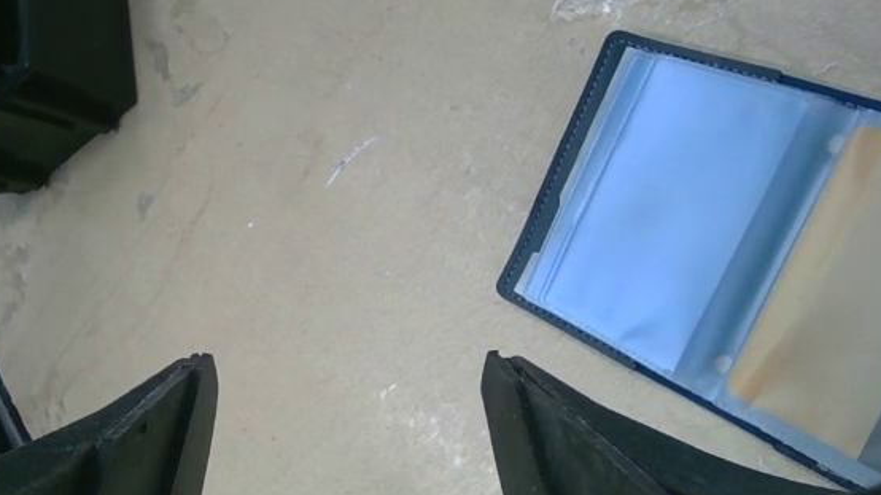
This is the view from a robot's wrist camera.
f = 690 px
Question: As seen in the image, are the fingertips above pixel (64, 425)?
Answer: yes

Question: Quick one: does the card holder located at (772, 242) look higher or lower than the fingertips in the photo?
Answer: higher

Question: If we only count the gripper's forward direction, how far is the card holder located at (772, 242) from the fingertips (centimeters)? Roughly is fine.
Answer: 5

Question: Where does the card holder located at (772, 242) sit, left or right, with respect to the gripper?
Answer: right

